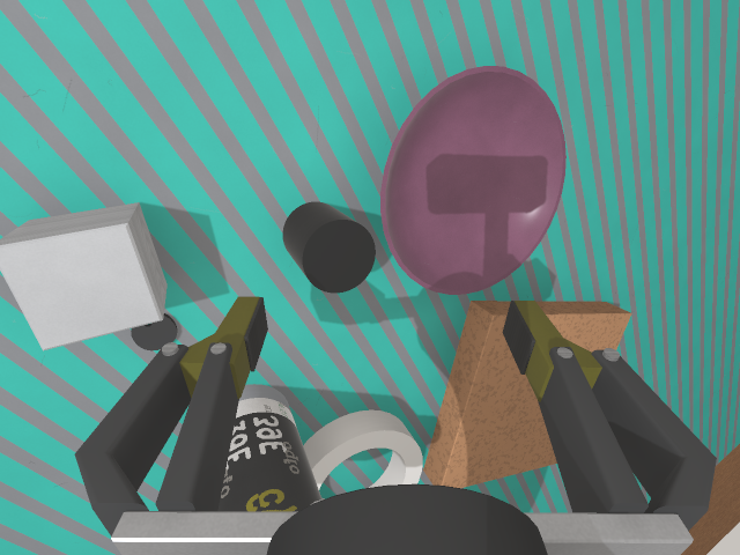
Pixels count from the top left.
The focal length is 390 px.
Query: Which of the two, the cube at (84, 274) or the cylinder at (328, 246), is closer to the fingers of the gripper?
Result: the cylinder
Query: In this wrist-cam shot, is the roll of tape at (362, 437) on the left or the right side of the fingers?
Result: left
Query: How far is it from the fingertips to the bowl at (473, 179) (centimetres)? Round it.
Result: 15cm
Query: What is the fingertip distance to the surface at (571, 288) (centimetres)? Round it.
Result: 27cm
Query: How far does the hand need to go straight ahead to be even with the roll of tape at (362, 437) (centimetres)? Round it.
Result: 6cm
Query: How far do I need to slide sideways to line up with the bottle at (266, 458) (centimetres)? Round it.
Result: left: 6cm
